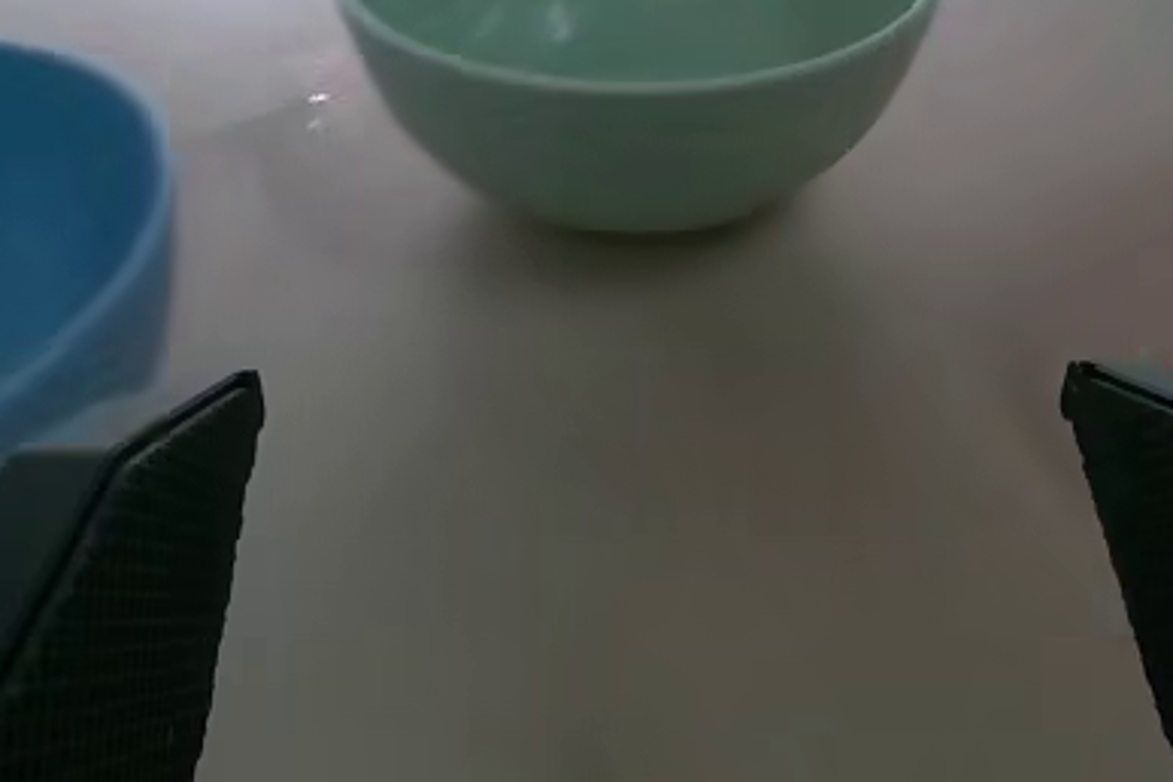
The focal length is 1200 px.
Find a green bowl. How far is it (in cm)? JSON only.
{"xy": [628, 31], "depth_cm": 29.5}
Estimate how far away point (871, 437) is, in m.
0.212
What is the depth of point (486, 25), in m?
0.288
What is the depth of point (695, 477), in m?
0.209
